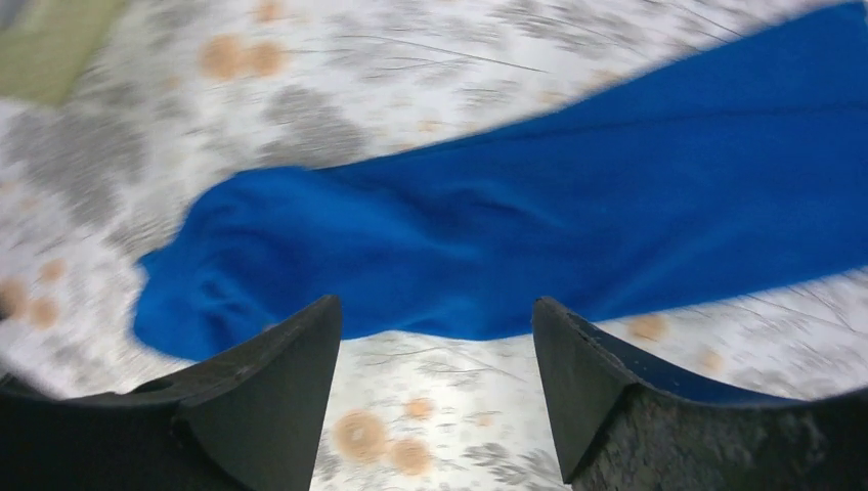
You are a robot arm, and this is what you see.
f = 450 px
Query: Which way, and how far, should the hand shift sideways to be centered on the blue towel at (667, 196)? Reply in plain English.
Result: The arm's lateral step to align the jaws with the blue towel is 15.5 centimetres to the right.
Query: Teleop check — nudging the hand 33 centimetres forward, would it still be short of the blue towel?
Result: Nope
